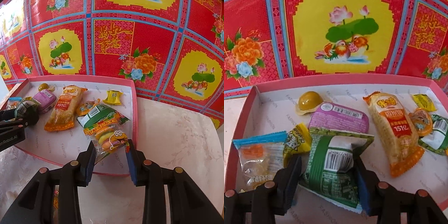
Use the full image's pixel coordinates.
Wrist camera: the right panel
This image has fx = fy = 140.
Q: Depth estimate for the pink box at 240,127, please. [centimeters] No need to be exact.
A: 11 cm
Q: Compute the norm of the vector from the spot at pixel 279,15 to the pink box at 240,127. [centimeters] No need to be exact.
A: 12 cm
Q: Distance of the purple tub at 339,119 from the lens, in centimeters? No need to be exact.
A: 13 cm
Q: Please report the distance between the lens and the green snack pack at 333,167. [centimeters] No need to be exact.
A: 9 cm
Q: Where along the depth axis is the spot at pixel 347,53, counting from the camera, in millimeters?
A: 156 mm
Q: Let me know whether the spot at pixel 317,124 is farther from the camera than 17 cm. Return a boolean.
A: false
